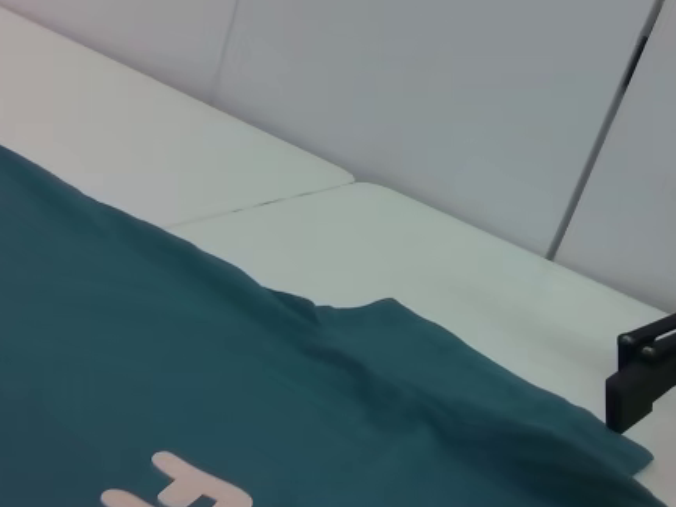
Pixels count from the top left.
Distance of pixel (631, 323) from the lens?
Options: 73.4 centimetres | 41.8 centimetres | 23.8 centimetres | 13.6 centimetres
73.4 centimetres
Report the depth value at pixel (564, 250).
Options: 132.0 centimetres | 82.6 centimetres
82.6 centimetres
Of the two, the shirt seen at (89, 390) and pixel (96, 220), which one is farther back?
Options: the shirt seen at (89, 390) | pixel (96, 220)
pixel (96, 220)
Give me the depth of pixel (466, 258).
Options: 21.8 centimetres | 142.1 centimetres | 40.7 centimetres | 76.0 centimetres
76.0 centimetres
